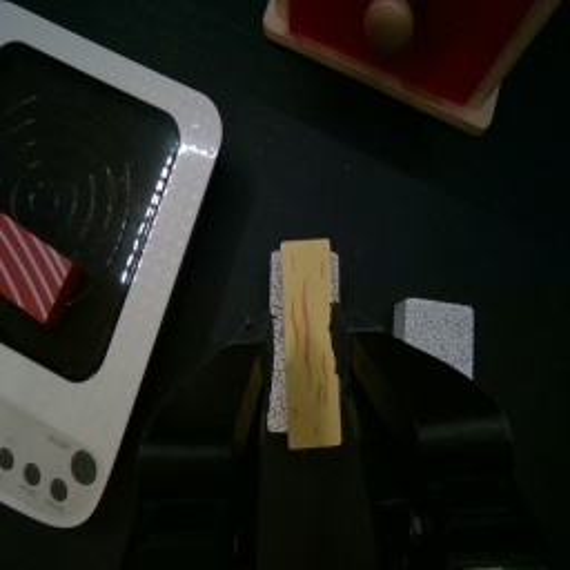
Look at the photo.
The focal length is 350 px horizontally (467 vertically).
**how far away is the egg block @ (306, 348) from the camera in this shot
No need to be exact. Answer in a sentence.**
From the viewpoint of this photo, the egg block @ (306, 348) is 17 cm away.

**Find the depth of the spot at (72, 401). No need to be exact. Answer in a sentence.**
The spot at (72, 401) lies at roughly 16 cm from the camera.

**Need depth of the spot at (72, 297) from the camera. No need to be exact. Answer in a sentence.**
The distance between the lens and the spot at (72, 297) is 17 cm.

**i need the depth for the spot at (99, 199)
No need to be exact. Answer in a sentence.**
Seen from the camera, the spot at (99, 199) lies at a depth of 18 cm.

**Can you tell if the spot at (261, 194) is more than 50 cm away from the camera? (yes/no)**
no

**Depth estimate for the spot at (326, 473), please. No need to be exact. Answer in a sentence.**
Relative to the camera, the spot at (326, 473) sits at a depth of 18 cm.

**Using depth, how far is the egg block @ (306, 348) from the spot at (72, 401)? No need to be exact. Answer in a sentence.**
The actual distance between the egg block @ (306, 348) and the spot at (72, 401) is close to 11 cm.

**The spot at (357, 212): less than 40 cm from camera? (yes/no)**
yes

